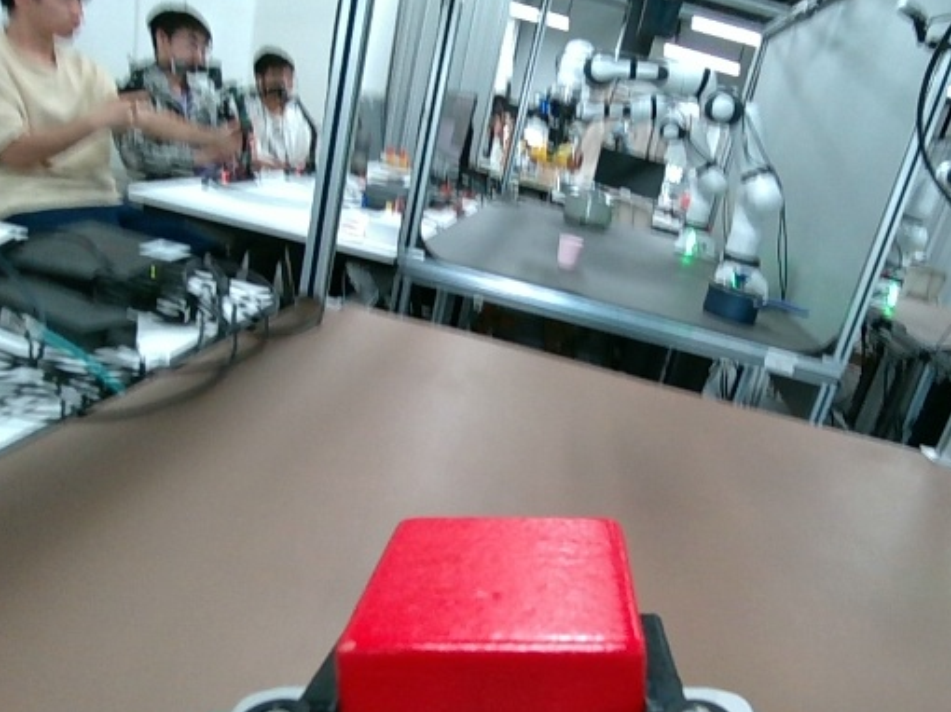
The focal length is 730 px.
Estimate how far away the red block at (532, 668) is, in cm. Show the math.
Actual span ~ 4.8 cm
Endpoints: (338, 668), (644, 668)
Span in the image = 644 - 338 = 306 px
Distance from the camera = focal length * actual span / span in the image = 730 * 4.8 / 306 = 11.5 cm
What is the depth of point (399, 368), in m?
1.105
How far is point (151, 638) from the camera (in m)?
0.479
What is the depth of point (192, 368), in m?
0.919
